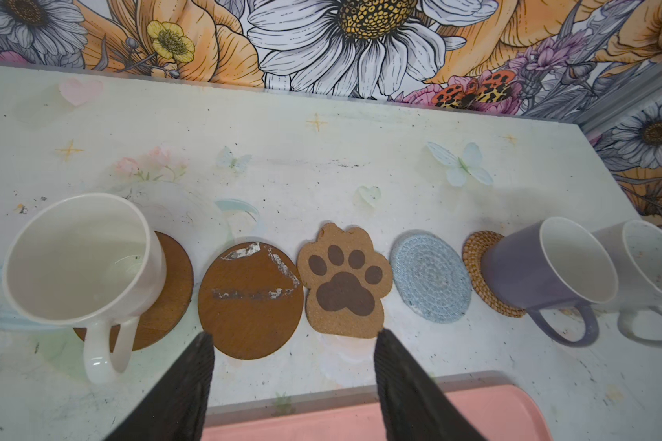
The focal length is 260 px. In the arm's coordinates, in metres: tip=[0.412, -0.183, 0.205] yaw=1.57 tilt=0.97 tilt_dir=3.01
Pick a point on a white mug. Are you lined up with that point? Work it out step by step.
White mug: pixel (99, 232)
Going straight down, the gripper lands at: (262, 347)
Gap right in the image ≈ -0.143 m
Gap up in the image ≈ 0.080 m
Image right, in the arm's axes = (cos(yaw), sin(yaw)) = (cos(1.57), sin(1.57)) = (0.001, 1.000)
Image up, in the arm's axes = (-sin(yaw), cos(yaw)) = (-1.000, 0.001)
Move = gap right * image right + gap up * image up = -0.143 * (0.001, 1.000) + 0.080 * (-1.000, 0.001) = (-0.080, -0.143) m
Target = tip + move = (0.412, -0.183) + (-0.080, -0.143) = (0.332, -0.326) m
Distance to move = sqrt((-0.080)^2 + (-0.143)^2) = 0.164 m
Lined up (within 0.02 m)? 0.164 >= 0.02, so no
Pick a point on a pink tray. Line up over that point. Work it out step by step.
Pink tray: pixel (500, 408)
Going straight down, the gripper lands at: (262, 347)
Gap right in the image ≈ 0.256 m
Gap up in the image ≈ -0.055 m
Image right, in the arm's axes = (cos(yaw), sin(yaw)) = (cos(1.57), sin(1.57)) = (0.001, 1.000)
Image up, in the arm's axes = (-sin(yaw), cos(yaw)) = (-1.000, 0.001)
Move = gap right * image right + gap up * image up = 0.256 * (0.001, 1.000) + (-0.055) * (-1.000, 0.001) = (0.055, 0.256) m
Target = tip + move = (0.412, -0.183) + (0.055, 0.256) = (0.467, 0.073) m
Distance to move = sqrt(0.055^2 + 0.256^2) = 0.262 m
Lined up before moving (within 0.02 m)? 0.262 >= 0.02, so no
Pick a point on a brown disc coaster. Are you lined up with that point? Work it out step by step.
Brown disc coaster: pixel (160, 319)
Going straight down, the gripper lands at: (262, 347)
Gap right in the image ≈ -0.097 m
Gap up in the image ≈ 0.023 m
Image right, in the arm's axes = (cos(yaw), sin(yaw)) = (cos(1.57), sin(1.57)) = (0.001, 1.000)
Image up, in the arm's axes = (-sin(yaw), cos(yaw)) = (-1.000, 0.001)
Move = gap right * image right + gap up * image up = -0.097 * (0.001, 1.000) + 0.023 * (-1.000, 0.001) = (-0.023, -0.097) m
Target = tip + move = (0.412, -0.183) + (-0.023, -0.097) = (0.389, -0.280) m
Distance to move = sqrt((-0.023)^2 + (-0.097)^2) = 0.100 m
Lined up (within 0.02 m)? 0.100 >= 0.02, so no
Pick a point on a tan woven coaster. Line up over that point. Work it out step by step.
Tan woven coaster: pixel (482, 240)
Going straight down, the gripper lands at: (262, 347)
Gap right in the image ≈ 0.303 m
Gap up in the image ≈ 0.124 m
Image right, in the arm's axes = (cos(yaw), sin(yaw)) = (cos(1.57), sin(1.57)) = (0.001, 1.000)
Image up, in the arm's axes = (-sin(yaw), cos(yaw)) = (-1.000, 0.001)
Move = gap right * image right + gap up * image up = 0.303 * (0.001, 1.000) + 0.124 * (-1.000, 0.001) = (-0.124, 0.303) m
Target = tip + move = (0.412, -0.183) + (-0.124, 0.303) = (0.288, 0.120) m
Distance to move = sqrt((-0.124)^2 + 0.303^2) = 0.327 m
Lined up before moving (within 0.02 m)? 0.327 >= 0.02, so no
